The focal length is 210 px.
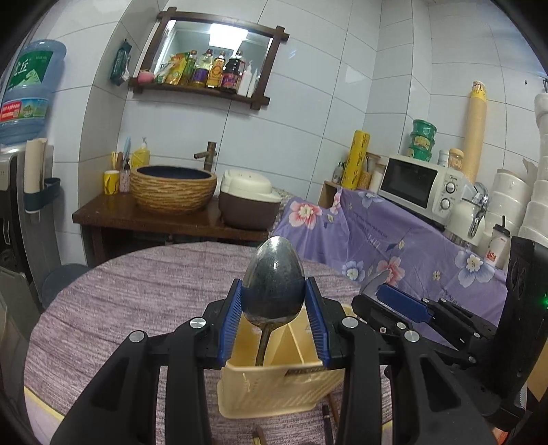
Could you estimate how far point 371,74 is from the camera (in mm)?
1106

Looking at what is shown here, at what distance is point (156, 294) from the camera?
0.348m

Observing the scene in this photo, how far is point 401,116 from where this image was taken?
0.940m

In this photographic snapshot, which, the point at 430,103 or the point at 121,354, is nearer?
the point at 121,354

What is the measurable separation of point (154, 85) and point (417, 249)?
1.379 meters

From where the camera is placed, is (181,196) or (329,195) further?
(329,195)

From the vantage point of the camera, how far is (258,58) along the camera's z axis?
89.1 cm

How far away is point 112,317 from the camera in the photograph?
0.255m

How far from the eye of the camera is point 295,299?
11.3 centimetres

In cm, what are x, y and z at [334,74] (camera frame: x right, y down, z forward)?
(38.8, -100.4, 104.7)

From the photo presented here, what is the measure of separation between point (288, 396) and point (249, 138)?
1.147 meters

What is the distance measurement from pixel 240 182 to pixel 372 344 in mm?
673

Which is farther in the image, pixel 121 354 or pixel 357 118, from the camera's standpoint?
pixel 357 118

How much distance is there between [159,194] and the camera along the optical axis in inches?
25.40

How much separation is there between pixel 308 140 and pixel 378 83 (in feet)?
2.341

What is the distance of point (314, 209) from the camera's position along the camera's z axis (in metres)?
0.848

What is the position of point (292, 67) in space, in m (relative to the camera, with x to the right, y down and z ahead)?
(0.105, -0.958, 0.962)

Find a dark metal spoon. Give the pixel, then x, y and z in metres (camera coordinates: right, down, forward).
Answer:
(274, 274), at (0.000, 0.025, 0.115)
